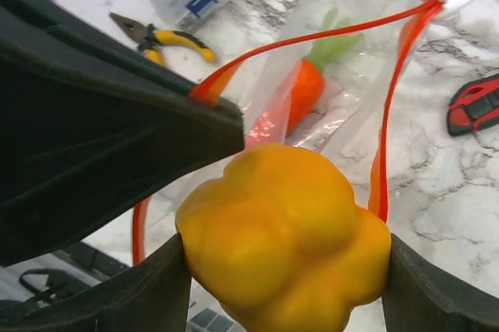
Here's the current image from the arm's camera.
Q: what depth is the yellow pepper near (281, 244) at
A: About 108 mm.
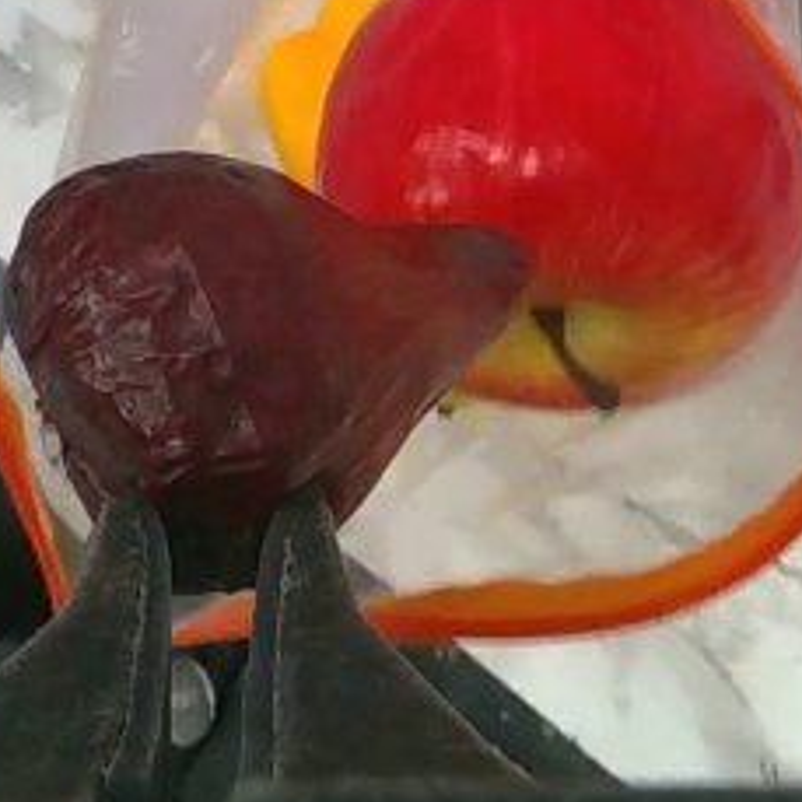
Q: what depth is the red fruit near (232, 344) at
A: About 133 mm.
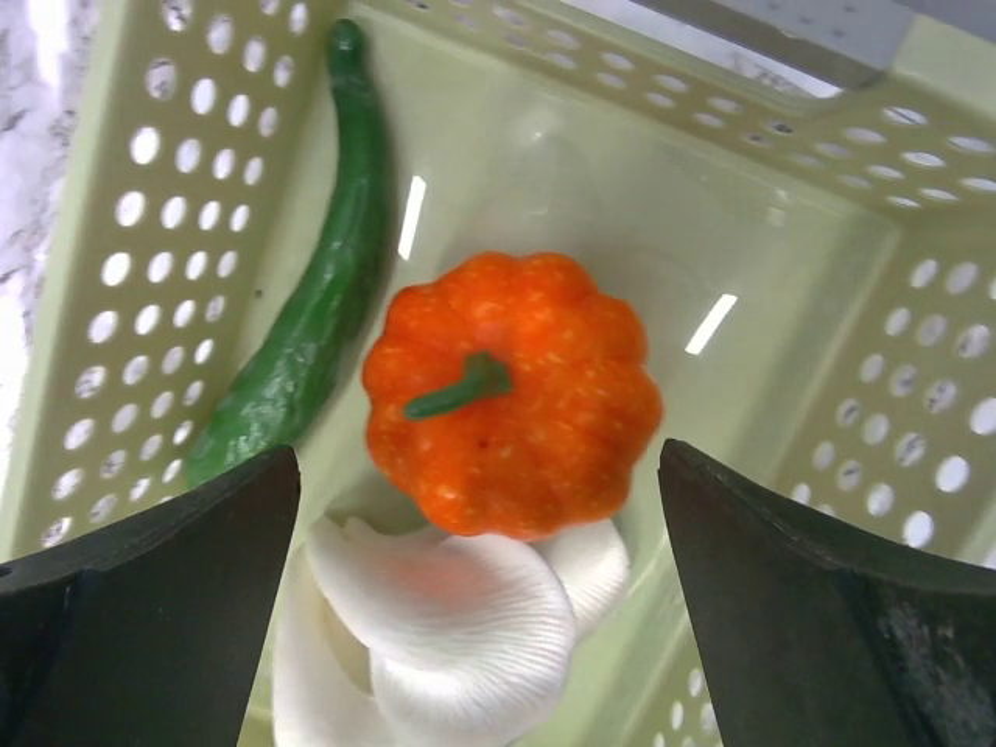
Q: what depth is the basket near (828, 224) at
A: About 189 mm.
